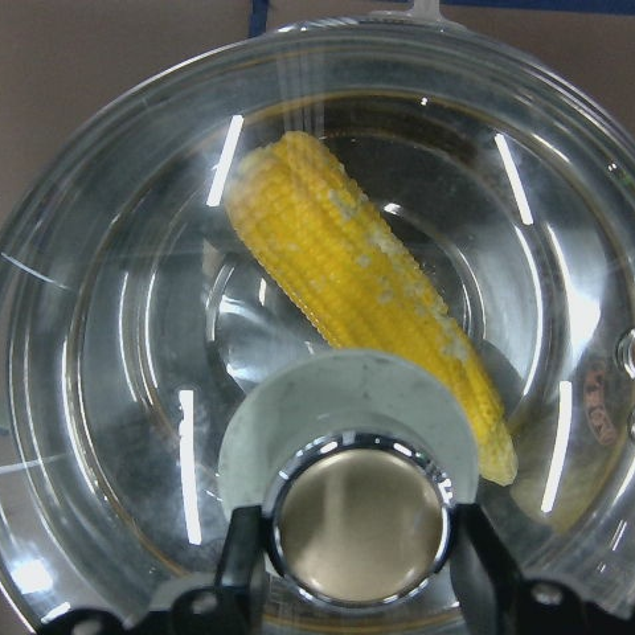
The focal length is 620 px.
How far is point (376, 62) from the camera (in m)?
0.189
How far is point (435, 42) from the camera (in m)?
0.184
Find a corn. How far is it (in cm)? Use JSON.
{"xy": [306, 221], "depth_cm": 23.1}
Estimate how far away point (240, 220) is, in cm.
23.9
